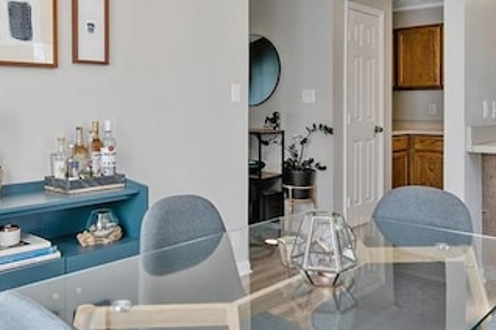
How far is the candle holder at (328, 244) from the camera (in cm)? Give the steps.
Edges: (322, 211), (323, 287)
Physical span ≈ 24.6 cm
Apparent span = √((323 - 322)² + (287 - 211)²) = 76 px
Focal length ≈ 540 px
Distance from the camera = focal length × physical span / apparent span = 540 × 24.6 / 76 = 174.8 cm
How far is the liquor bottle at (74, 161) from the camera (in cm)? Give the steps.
Edges: (73, 144), (73, 179)
Physical span ≈ 16.1 cm
Apparent span = 179 - 144 = 35 px
Distance from the camera = focal length × physical span / apparent span = 540 × 16.1 / 35 = 248.4 cm
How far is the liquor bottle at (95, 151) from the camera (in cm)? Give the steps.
Edges: (96, 120), (96, 176)
Physical span ≈ 26.9 cm
Apparent span = 176 - 120 = 56 px
Distance from the camera = focal length × physical span / apparent span = 540 × 26.9 / 56 = 259.4 cm
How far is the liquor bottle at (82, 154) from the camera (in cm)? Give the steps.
Edges: (80, 126), (82, 176)
Physical span ≈ 24.0 cm
Apparent span = √((82 - 80)² + (176 - 126)²) = 50 px
Distance from the camera = focal length × physical span / apparent span = 540 × 24.0 / 50 = 259.2 cm
